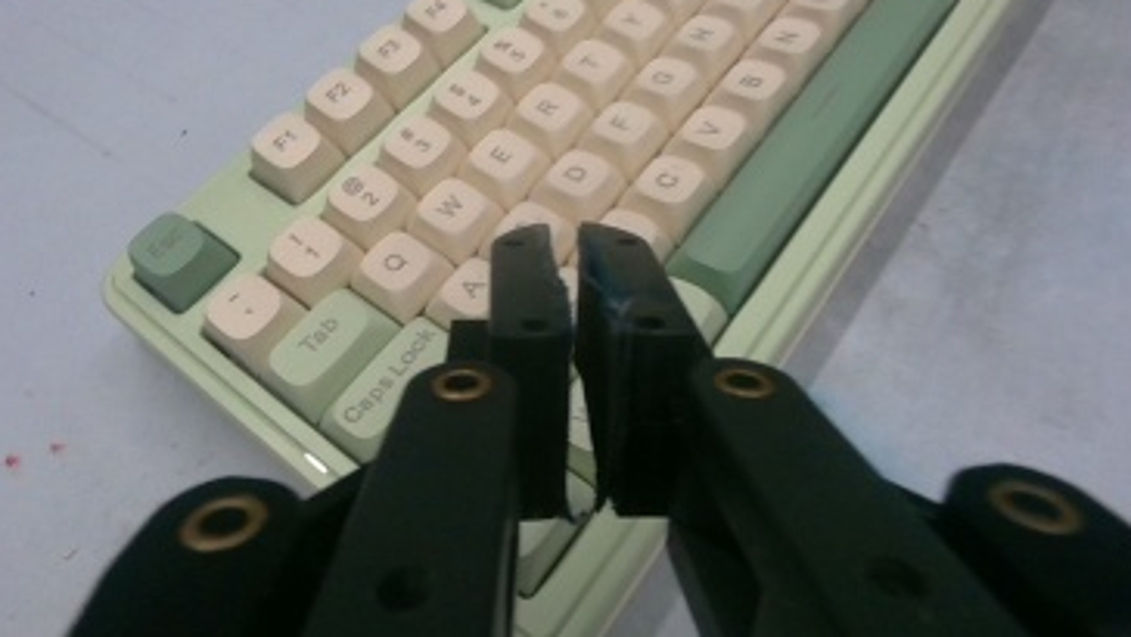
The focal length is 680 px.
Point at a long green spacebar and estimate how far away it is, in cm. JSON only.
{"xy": [722, 256], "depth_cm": 14.3}
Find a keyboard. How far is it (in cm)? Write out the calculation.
Location: (694, 100)
Edge pixels: (106, 301), (975, 60)
Apparent size = sqrt((975 - 106)^2 + (301 - 60)^2) = 902 px
True size: about 22.7 cm
Depth = focal length * true size / apparent size = 680 * 22.7 / 902 = 17.1 cm
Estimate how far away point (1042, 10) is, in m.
0.20
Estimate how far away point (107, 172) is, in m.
0.23
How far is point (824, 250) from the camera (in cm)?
15.0
